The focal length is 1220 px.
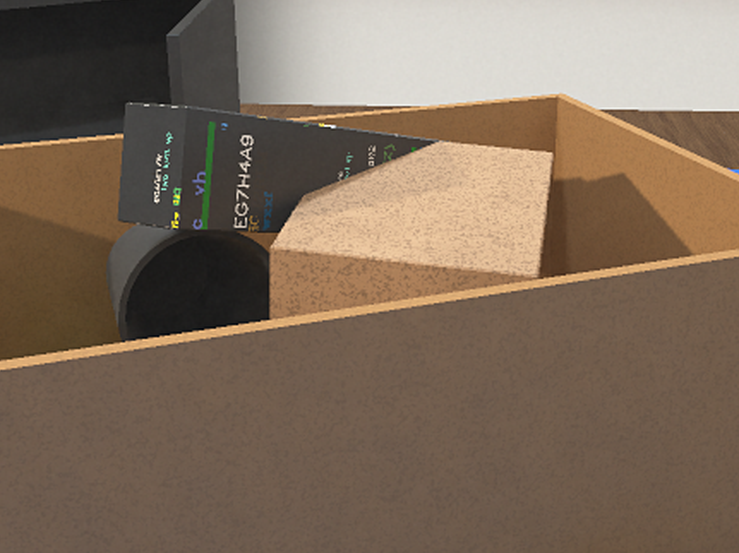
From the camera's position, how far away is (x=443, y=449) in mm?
438

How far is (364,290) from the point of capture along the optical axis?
1.618 ft

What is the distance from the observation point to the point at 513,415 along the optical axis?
0.444m

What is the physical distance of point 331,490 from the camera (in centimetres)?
42.8

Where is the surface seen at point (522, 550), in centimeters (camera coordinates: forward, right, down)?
(46.8, 5.9, 10.6)

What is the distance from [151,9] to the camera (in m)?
1.892

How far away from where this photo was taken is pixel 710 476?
48.9 centimetres

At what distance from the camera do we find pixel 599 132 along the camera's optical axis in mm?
654

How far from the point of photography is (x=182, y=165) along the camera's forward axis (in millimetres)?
486

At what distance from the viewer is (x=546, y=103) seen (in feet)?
2.271
